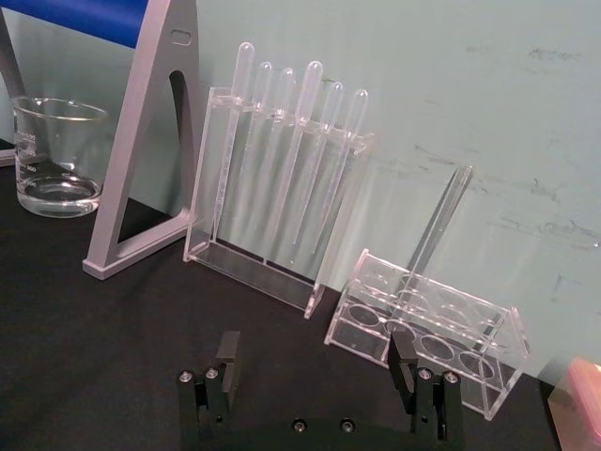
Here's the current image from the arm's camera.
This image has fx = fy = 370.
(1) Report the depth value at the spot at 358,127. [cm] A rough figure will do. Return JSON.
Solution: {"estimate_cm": 33}
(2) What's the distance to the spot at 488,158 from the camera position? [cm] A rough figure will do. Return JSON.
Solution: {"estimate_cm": 33}
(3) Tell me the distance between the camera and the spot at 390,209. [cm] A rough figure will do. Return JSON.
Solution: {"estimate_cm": 38}
